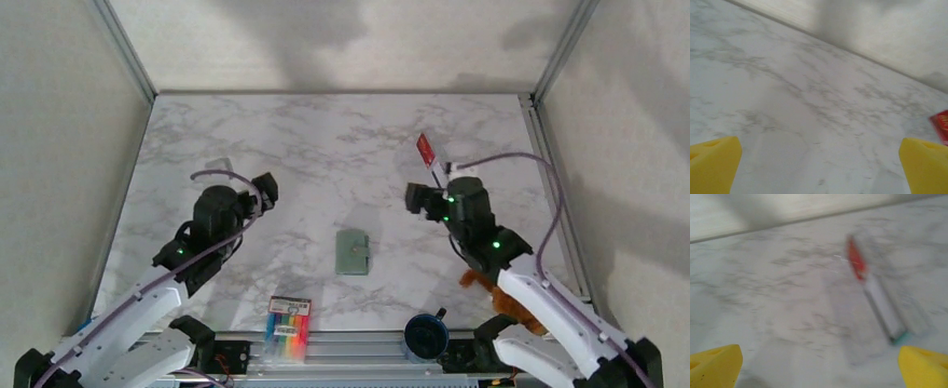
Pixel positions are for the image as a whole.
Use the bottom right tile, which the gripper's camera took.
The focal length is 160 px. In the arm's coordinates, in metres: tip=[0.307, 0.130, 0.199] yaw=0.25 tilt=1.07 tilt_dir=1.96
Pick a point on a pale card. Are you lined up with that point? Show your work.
Pale card: at (883, 303)
Spot straight below the gripper: (849, 385)
Error right in the image ≈ 0.061 m
Error up in the image ≈ 0.086 m
Image right, in the arm's axes = (cos(yaw), sin(yaw)) = (cos(0.25), sin(0.25)) = (0.969, 0.247)
Image up, in the arm's axes = (-sin(yaw), cos(yaw)) = (-0.247, 0.969)
Move = error right × image right + error up × image up = 0.061 × (0.969, 0.247) + 0.086 × (-0.247, 0.969) = (0.038, 0.098) m
Goal = tip + move = (0.307, 0.130) + (0.038, 0.098) = (0.345, 0.228) m
Length of the move = √(0.038² + 0.098²) = 0.105 m
Lined up (within 0.02 m)? 0.105 ≥ 0.02, so no
